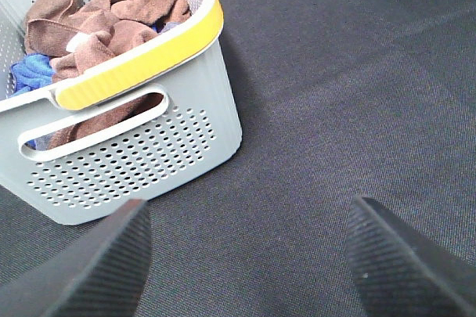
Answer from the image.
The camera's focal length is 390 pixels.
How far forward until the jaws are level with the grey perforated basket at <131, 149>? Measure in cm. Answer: 22.3
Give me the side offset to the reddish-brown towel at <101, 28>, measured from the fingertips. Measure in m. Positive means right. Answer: -0.178
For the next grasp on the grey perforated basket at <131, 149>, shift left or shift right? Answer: left
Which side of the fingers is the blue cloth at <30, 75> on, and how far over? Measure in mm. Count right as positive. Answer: -256
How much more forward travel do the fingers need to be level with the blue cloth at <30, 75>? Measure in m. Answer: 0.361
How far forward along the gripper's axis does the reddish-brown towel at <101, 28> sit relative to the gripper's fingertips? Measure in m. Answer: 0.401
